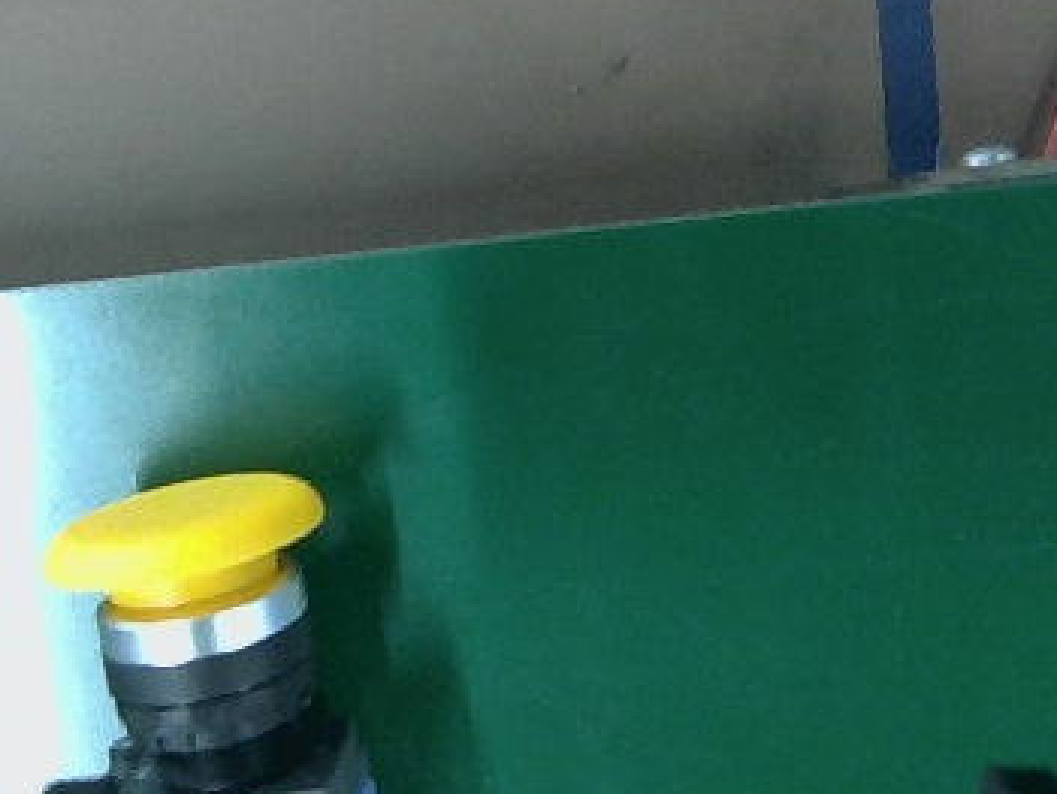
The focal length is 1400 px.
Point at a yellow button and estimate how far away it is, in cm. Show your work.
Pixel: (194, 547)
Edge pixels: (47, 576), (322, 521)
Apparent size = √((322 - 47)² + (576 - 521)²) = 280 px
Physical size ≈ 4.0 cm
Distance = focal length × physical size / apparent size = 1400 × 4.0 / 280 = 20.0 cm
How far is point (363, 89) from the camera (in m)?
0.282
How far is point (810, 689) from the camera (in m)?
0.211
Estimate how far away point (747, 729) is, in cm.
21.2
